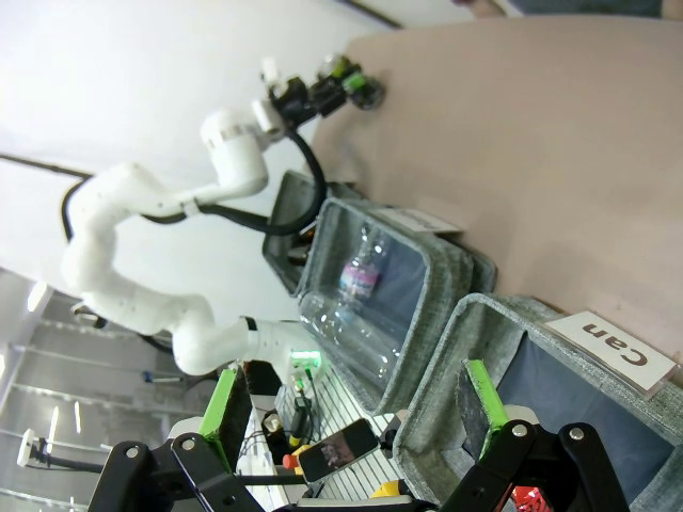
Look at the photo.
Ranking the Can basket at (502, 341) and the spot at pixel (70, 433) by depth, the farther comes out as the spot at pixel (70, 433).
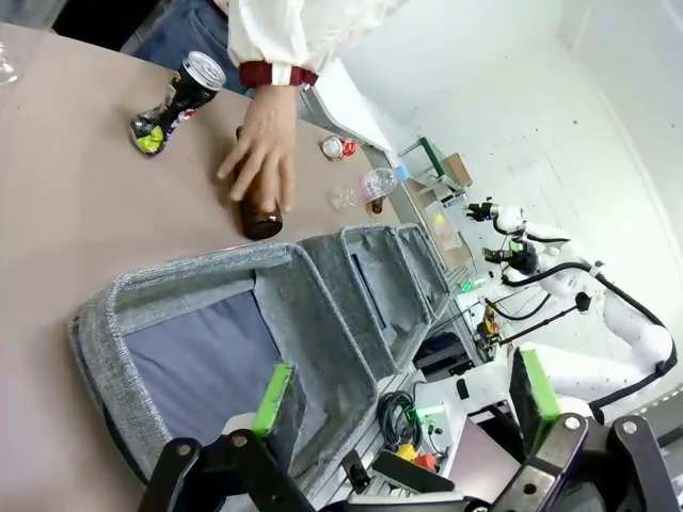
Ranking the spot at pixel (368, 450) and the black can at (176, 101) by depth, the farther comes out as the spot at pixel (368, 450).
